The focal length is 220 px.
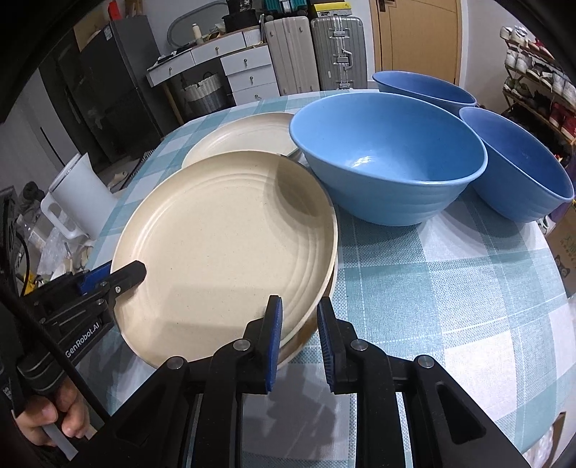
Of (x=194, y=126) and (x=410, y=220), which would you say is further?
(x=194, y=126)

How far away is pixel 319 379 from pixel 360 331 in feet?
0.134

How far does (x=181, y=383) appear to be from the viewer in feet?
0.174

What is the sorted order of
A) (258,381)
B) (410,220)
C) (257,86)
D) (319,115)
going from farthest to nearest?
(257,86) > (319,115) > (410,220) > (258,381)

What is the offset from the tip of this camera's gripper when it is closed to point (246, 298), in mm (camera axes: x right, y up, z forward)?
(-36, 2, 15)

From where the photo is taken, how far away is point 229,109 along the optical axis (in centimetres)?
42.8

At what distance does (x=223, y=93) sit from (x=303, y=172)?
1.743 m

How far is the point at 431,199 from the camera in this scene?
9.8 centimetres

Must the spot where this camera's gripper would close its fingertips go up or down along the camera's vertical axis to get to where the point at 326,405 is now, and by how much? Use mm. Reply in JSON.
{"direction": "down", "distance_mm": 59}

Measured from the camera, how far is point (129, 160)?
1601 millimetres

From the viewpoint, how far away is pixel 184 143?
363mm

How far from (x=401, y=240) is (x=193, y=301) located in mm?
170

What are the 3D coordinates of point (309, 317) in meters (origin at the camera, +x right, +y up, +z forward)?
(0.006, -0.037, 0.114)

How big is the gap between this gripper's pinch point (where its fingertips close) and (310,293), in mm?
11

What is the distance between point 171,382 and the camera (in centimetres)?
5.2

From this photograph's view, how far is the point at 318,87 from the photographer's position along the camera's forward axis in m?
1.231

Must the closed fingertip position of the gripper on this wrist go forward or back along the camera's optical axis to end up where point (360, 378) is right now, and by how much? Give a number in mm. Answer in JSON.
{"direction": "back", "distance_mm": 68}

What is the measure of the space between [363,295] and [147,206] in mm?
213

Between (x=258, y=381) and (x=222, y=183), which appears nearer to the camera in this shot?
(x=258, y=381)

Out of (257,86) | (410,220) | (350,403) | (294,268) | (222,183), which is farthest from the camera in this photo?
(257,86)

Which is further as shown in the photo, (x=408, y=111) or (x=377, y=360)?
(x=408, y=111)

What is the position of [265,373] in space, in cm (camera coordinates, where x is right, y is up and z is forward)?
(-1.1, -4.2, 6.4)

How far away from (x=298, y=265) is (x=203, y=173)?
135 millimetres

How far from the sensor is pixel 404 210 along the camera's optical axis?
4.54 inches

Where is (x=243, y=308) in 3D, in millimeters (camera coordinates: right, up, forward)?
(-37, -41, 141)

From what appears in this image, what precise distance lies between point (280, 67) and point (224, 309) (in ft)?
5.179

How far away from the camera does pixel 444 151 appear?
0.151m
